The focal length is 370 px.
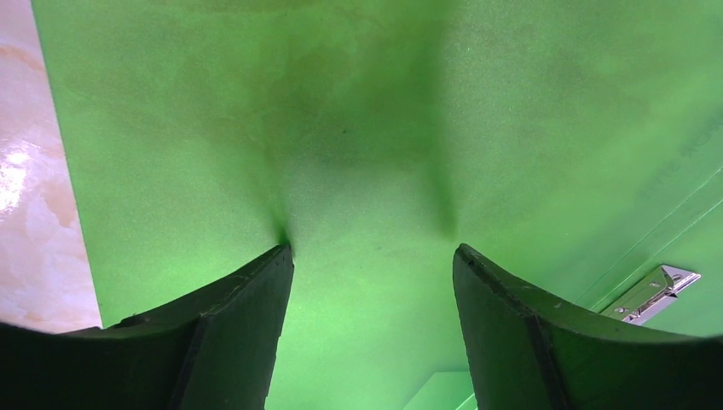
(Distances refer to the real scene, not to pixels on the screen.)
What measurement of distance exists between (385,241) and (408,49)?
0.075 m

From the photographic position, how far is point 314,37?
93mm

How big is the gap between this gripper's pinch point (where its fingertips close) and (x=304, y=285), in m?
0.034

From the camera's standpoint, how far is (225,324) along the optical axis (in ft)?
0.280

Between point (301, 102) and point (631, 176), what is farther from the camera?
point (631, 176)

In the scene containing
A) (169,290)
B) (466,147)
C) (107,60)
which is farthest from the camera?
(169,290)

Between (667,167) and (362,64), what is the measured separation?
0.124 metres

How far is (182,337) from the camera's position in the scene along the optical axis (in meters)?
0.066

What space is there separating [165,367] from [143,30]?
0.076 m

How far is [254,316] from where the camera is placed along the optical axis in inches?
4.17

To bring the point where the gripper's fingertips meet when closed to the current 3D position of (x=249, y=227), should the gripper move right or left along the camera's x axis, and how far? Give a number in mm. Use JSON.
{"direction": "left", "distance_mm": 43}

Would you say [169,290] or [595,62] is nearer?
[595,62]

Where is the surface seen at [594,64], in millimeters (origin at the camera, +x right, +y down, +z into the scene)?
(67, -41, 107)

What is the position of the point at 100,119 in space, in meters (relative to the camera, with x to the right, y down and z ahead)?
(-0.074, -0.024, 0.101)

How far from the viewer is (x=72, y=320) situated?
16.0 centimetres

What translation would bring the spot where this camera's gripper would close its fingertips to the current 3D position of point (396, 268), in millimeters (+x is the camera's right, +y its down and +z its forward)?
(13, 8, 12)

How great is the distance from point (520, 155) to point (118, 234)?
0.144m

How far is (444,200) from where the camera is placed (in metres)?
0.137

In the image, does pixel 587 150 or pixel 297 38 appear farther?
pixel 587 150

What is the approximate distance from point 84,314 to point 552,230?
204 millimetres

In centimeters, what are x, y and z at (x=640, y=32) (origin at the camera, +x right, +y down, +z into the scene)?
(7.6, -4.8, 10.2)

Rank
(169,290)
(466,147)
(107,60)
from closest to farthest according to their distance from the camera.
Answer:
1. (107,60)
2. (466,147)
3. (169,290)

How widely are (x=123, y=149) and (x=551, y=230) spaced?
16.0 cm

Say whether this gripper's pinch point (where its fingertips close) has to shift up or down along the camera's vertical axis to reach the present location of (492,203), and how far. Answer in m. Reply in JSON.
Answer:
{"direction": "up", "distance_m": 0.020}

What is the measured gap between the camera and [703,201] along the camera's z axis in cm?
15.4

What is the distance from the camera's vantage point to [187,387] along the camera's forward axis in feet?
0.223

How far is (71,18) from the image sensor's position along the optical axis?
8.4 centimetres
